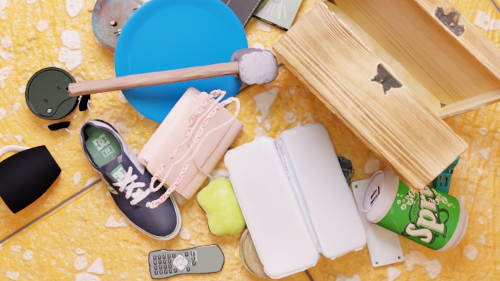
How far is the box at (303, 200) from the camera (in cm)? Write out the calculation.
Opposite edges: (262, 136), (311, 267)
Actual size ≈ 21.5 cm
Apparent size = sqrt((311 - 262)^2 + (267 - 136)^2) = 140 px
Focal length ≈ 680 px
Distance = focal length * actual size / apparent size = 680 * 21.5 / 140 = 104.4 cm
